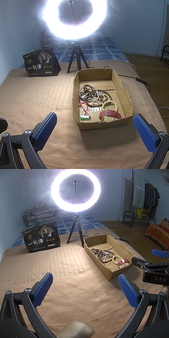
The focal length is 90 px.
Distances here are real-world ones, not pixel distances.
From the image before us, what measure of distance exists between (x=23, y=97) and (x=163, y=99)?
1149mm

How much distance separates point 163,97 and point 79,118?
0.941m

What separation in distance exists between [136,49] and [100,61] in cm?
145.0

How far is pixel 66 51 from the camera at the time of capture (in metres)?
0.895

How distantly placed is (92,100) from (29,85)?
38.0cm

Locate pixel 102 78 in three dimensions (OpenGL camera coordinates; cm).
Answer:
(8.6, 3.0, -44.4)

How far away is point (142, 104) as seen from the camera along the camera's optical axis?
12.19 inches

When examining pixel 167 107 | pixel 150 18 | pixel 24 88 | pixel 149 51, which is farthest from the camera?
pixel 149 51

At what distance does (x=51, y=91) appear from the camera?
422 millimetres

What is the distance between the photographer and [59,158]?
0.194 m

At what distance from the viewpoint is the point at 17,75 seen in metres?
0.587

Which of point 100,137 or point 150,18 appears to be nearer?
point 100,137

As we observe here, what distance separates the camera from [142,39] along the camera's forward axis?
4.638 feet

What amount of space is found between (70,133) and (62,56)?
0.693 meters

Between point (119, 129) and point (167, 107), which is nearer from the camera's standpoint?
point (119, 129)

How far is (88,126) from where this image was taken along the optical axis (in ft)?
0.769

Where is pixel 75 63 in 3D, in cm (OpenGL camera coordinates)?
(-6.0, 14.5, -62.1)

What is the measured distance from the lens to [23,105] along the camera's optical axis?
0.357 m

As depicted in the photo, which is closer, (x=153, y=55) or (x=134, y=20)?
(x=134, y=20)

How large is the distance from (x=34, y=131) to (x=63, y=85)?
1.259 feet

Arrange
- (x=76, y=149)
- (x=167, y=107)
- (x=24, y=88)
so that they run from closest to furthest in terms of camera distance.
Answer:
(x=76, y=149), (x=24, y=88), (x=167, y=107)

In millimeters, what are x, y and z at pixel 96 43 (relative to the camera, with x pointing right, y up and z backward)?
(144, 508, -1066)

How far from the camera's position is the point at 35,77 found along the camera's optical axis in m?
0.533
